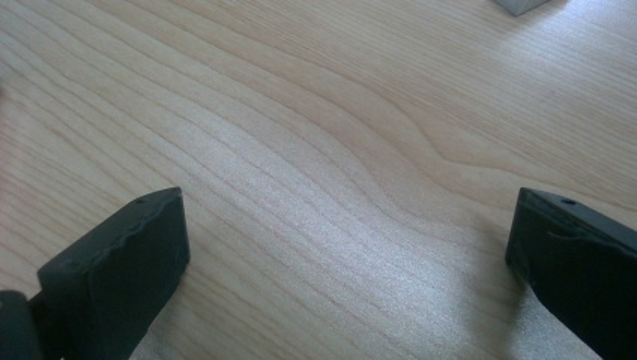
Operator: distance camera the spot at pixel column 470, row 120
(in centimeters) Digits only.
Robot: 11.8
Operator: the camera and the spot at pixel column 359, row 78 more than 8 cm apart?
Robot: Yes
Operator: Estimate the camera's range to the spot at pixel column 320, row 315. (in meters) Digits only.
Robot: 0.089
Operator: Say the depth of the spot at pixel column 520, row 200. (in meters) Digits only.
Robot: 0.079
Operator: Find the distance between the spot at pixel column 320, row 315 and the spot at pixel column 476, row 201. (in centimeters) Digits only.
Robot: 6.0
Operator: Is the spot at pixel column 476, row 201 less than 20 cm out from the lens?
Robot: Yes
